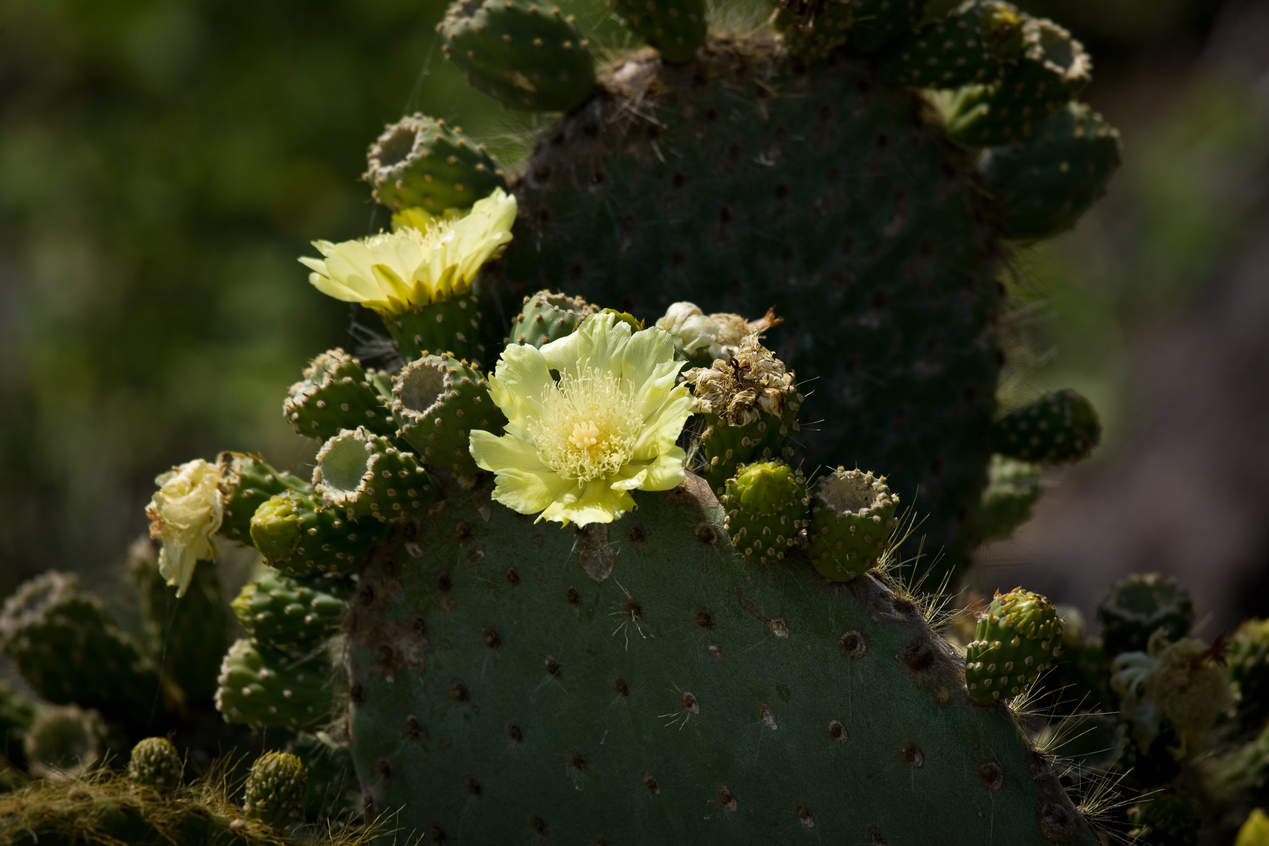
Prompt: Tell me the width of the yellow cactus flower at (585,423) in the real world.
Response: 0.071m

Prompt: How wide do my fingers need to spread to hold the yellow pollen center at (587,425)?
Response: 0.032m

Prompt: the cactus bud at (1012,646) how wide
Response: 0.024m

Prompt: How big is the cactus bud at (1012,646) along its longest side?
Response: 0.036m

